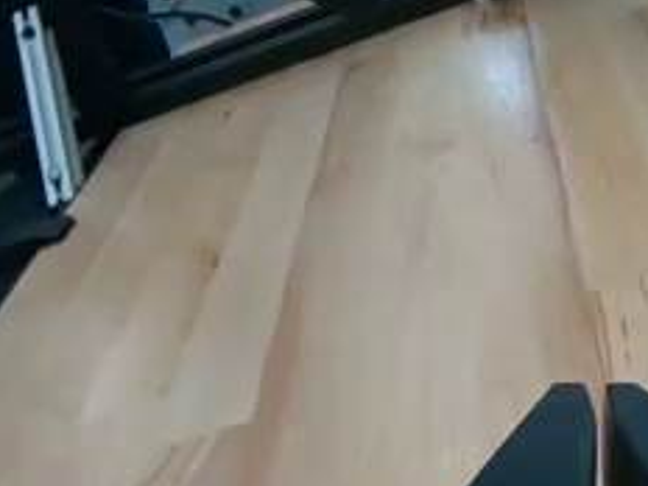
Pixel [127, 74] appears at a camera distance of 759 mm.
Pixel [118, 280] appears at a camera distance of 524 mm.
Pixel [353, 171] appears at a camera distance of 512 mm.
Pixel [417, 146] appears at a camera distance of 504 mm.
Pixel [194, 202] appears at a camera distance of 575 mm.
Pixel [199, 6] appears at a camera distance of 861 mm.
